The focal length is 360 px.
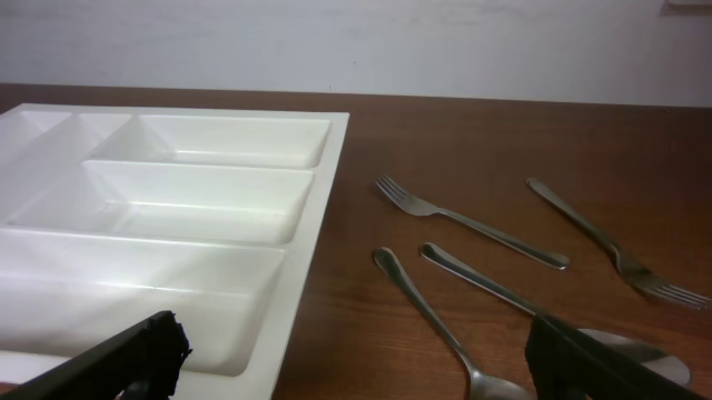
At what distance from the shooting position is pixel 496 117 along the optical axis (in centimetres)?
52.5

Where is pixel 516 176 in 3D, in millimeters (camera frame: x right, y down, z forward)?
(186, -26, 408)

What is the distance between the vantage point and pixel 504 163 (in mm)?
429

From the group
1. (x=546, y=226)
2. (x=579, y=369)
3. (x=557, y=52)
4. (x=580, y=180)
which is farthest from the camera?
(x=557, y=52)

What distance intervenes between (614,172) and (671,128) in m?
0.174

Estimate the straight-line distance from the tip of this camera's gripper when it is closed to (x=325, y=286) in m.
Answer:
0.203

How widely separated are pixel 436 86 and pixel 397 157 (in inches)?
8.45

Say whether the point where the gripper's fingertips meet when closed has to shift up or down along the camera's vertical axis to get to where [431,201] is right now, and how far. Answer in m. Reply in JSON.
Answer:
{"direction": "up", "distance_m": 0.032}

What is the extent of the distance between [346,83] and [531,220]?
0.382 m

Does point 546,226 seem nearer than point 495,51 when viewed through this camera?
Yes

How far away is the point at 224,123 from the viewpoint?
43.5 centimetres

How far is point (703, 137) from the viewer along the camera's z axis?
1.545 feet

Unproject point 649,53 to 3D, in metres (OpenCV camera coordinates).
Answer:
(0.431, -0.211, 0.520)

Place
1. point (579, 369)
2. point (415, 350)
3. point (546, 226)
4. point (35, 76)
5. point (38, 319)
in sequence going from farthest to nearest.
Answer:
1. point (35, 76)
2. point (546, 226)
3. point (38, 319)
4. point (415, 350)
5. point (579, 369)

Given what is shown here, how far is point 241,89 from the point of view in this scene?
63.3 centimetres

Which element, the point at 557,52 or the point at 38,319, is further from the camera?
the point at 557,52

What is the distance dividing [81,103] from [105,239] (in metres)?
0.455

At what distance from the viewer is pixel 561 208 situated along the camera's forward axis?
0.362m

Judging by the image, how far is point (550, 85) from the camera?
22.25 inches

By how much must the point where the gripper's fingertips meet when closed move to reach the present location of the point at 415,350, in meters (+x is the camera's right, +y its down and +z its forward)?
(0.043, 0.070, 0.153)

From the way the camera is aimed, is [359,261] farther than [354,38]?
No

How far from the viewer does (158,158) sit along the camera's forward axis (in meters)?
0.447

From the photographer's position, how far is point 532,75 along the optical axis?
560 mm

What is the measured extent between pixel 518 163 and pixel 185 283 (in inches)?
14.87

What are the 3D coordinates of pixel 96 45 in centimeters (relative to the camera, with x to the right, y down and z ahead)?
(-44.5, -26.7, 62.0)

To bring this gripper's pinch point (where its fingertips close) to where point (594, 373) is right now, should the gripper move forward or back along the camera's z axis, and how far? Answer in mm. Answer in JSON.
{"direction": "back", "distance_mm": 26}

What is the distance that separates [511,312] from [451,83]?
0.419 meters
